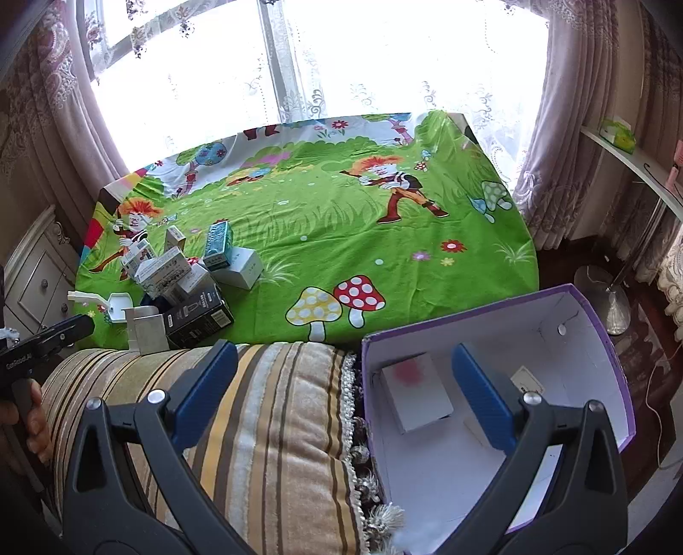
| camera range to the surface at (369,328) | 0.274 m |
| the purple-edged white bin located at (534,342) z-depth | 0.323 m |
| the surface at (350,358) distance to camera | 0.263 m |
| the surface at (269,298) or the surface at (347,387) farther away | The surface at (269,298) |
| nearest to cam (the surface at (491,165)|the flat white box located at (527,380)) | The flat white box located at (527,380) |
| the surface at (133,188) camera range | 0.510 m |
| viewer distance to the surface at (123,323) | 0.305 m |
